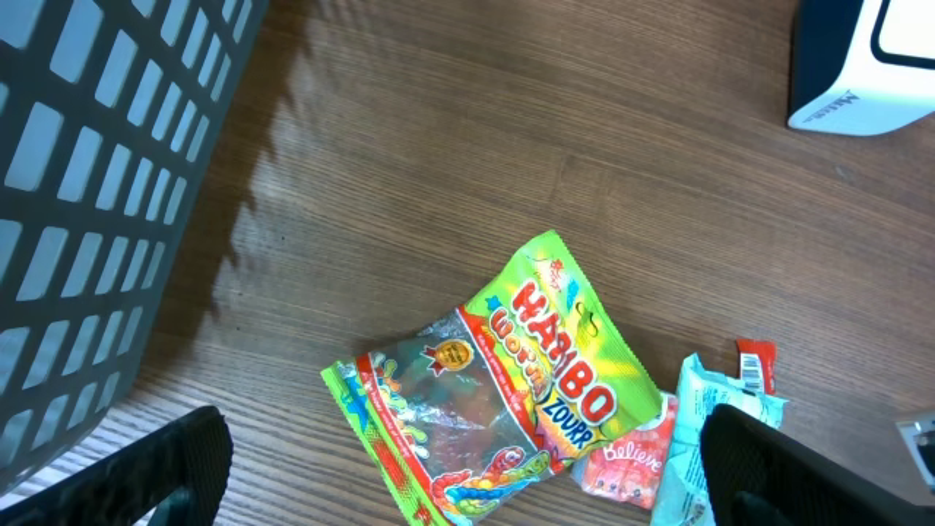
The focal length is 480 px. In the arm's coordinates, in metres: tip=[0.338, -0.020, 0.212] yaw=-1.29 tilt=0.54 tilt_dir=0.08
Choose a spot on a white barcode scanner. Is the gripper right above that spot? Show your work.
White barcode scanner: at (862, 89)
Spot straight below the gripper: (427, 341)
Offset right in the image ≈ 0.280 m
Offset up in the image ≈ 0.168 m
Image right, in the arm's axes = (cos(yaw), sin(yaw)) = (cos(-1.29), sin(-1.29)) = (0.277, -0.961)
Image up, in the arm's axes = (-sin(yaw), cos(yaw)) = (0.961, 0.277)
Move = offset right × image right + offset up × image up = 0.280 × (0.277, -0.961) + 0.168 × (0.961, 0.277) = (0.239, -0.223) m
New position = tip + move = (0.338, -0.020) + (0.239, -0.223) = (0.577, -0.243) m
Distance to move = √(0.239² + (-0.223)²) = 0.327 m
Lined up (within 0.02 m)? 0.327 ≥ 0.02, so no
